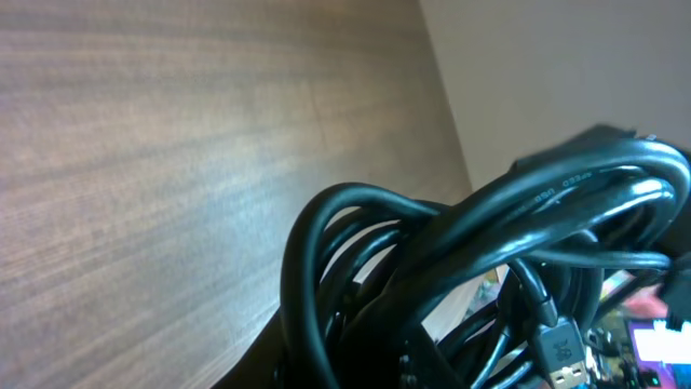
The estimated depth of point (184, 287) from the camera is 291 mm.
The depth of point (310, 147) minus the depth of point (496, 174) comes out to -370 mm.
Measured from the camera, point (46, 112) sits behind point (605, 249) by 133 mm.
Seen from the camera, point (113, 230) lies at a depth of 258 mm.
